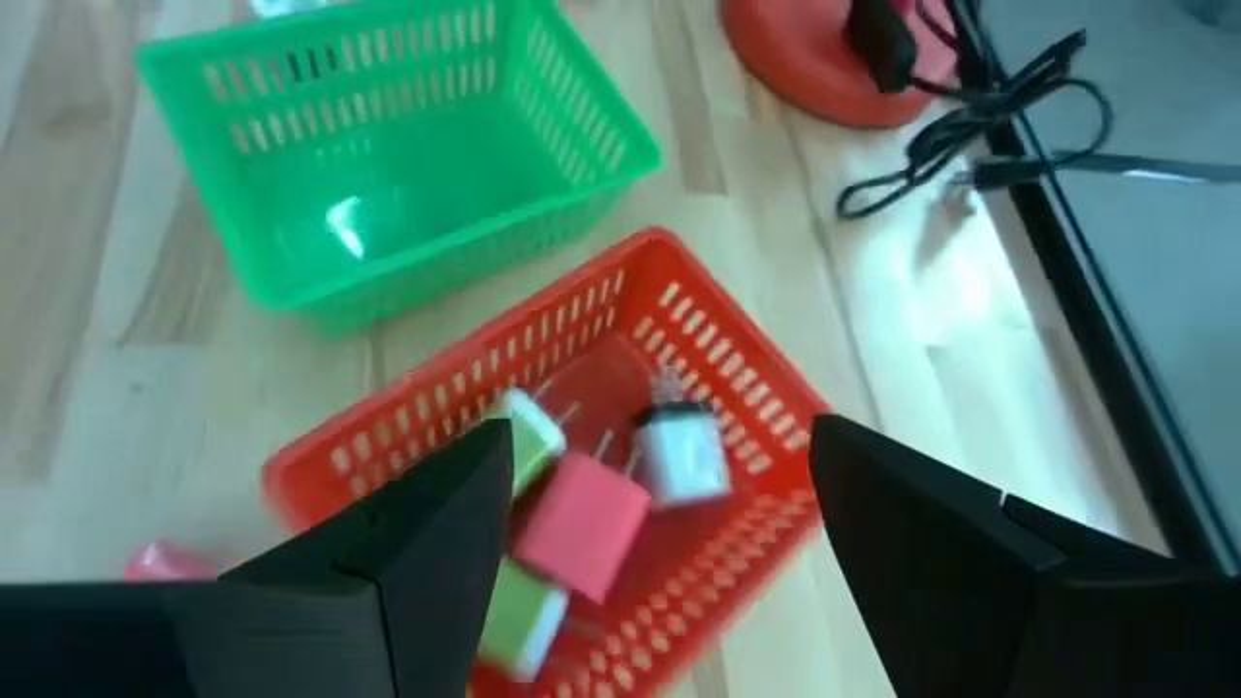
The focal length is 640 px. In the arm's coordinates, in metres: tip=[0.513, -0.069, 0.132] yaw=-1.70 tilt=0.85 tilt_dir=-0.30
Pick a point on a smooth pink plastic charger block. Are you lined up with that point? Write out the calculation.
Smooth pink plastic charger block: pixel (578, 534)
Where the gripper would land if lowered straight down: (591, 556)
Error right in the image ≈ -0.004 m
Error up in the image ≈ 0.007 m
Image right, in the arm's axes = (cos(yaw), sin(yaw)) = (cos(-1.70), sin(-1.70)) = (-0.129, -0.992)
Image up, in the arm's axes = (-sin(yaw), cos(yaw)) = (0.992, -0.129)
Move = error right * image right + error up * image up = -0.004 * (-0.129, -0.992) + 0.007 * (0.992, -0.129) = (0.007, 0.003) m
Target = tip + move = (0.513, -0.069) + (0.007, 0.003) = (0.520, -0.066) m
Distance to move = sqrt(0.007^2 + 0.003^2) = 0.008 m
Lined up (within 0.02 m)? 0.008 < 0.02, so yes
